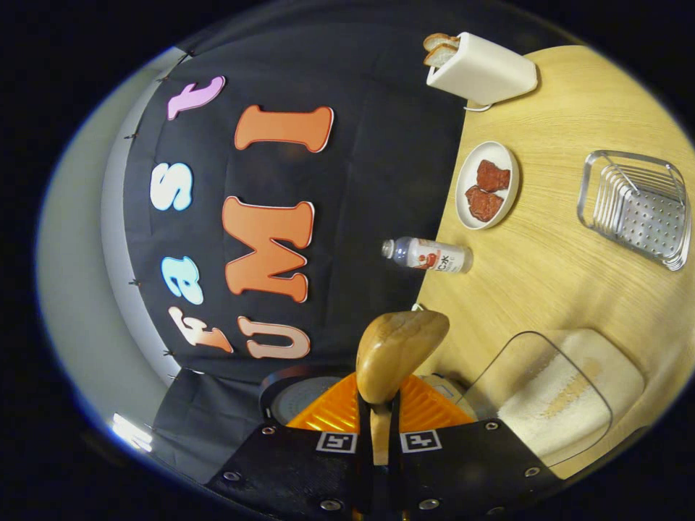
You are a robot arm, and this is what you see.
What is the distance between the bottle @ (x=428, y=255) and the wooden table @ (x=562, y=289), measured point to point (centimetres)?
25.5
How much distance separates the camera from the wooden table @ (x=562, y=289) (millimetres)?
191
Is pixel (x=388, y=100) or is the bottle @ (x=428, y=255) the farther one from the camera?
pixel (x=388, y=100)
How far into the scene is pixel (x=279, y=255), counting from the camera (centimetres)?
70.8
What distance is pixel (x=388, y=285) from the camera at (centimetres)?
75.3
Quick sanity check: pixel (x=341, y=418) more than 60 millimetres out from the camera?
Yes
